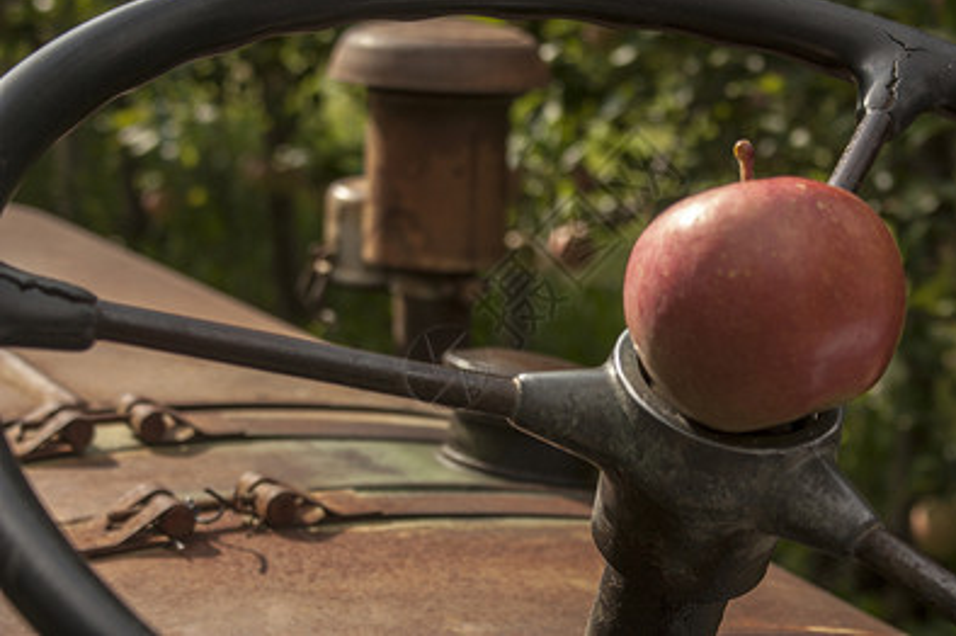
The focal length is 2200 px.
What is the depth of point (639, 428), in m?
0.626
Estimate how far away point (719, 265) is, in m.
0.604
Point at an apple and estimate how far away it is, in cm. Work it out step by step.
Pixel: (765, 299)
Endpoints: (629, 331), (901, 268)
Span in pixels = √((901 − 629)² + (331 − 268)²) = 279 px
Physical span ≈ 7.7 cm
Distance = focal length × physical span / span in pixels = 2200 × 7.7 / 279 = 60.7 cm
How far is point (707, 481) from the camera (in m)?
0.621
